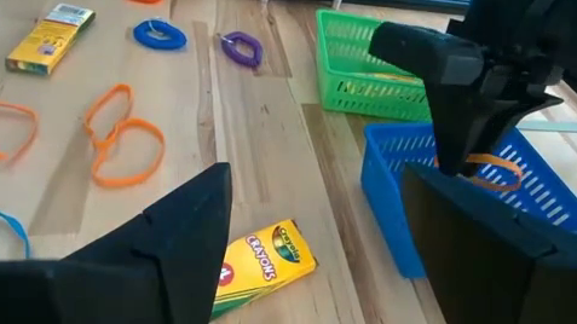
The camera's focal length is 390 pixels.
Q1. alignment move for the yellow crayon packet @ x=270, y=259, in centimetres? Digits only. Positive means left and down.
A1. [2.2, 12.9]

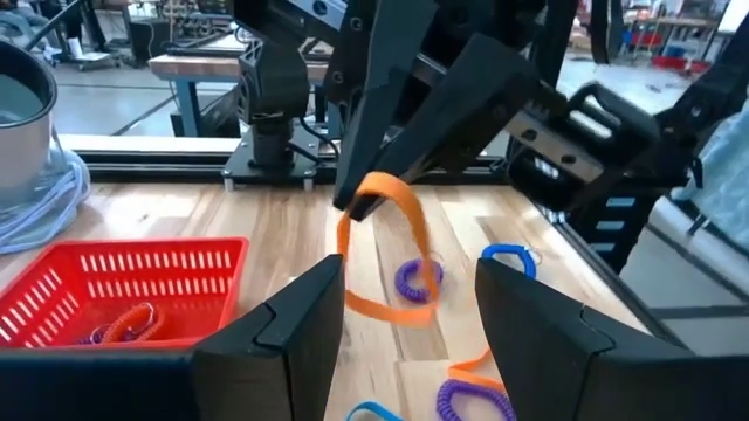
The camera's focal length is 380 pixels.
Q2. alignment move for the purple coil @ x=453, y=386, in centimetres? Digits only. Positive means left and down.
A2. [-4.3, 14.9]

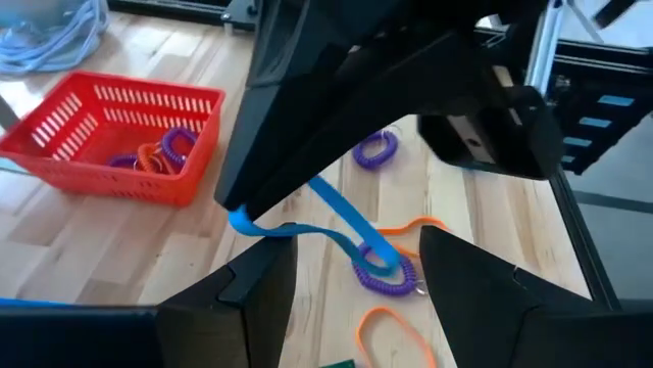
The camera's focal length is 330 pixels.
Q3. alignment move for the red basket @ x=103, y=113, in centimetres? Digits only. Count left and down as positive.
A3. [24.5, -1.0]

